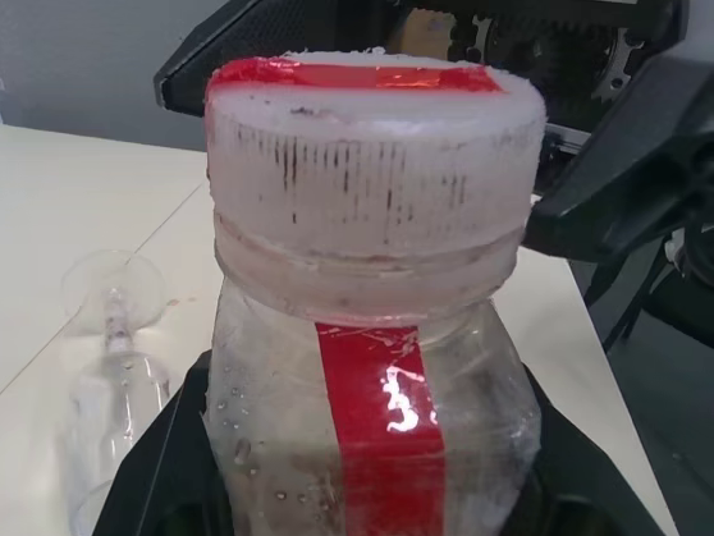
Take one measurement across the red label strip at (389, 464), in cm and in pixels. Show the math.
Actual size: about 1.1 cm
Edge pixels: (343, 470), (442, 458)
Apparent size = sqrt((442 - 343)^2 + (470 - 458)^2) = 100 px
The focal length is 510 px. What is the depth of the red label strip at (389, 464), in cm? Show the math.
Distance = focal length * actual size / apparent size = 510 * 1.1 / 100 = 5.6 cm
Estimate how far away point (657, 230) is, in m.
0.07
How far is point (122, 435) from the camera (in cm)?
28.1
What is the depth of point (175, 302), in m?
0.38
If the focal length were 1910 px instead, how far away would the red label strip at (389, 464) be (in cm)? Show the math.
Distance = focal length * actual size / apparent size = 1910 * 1.1 / 100 = 21.0 cm
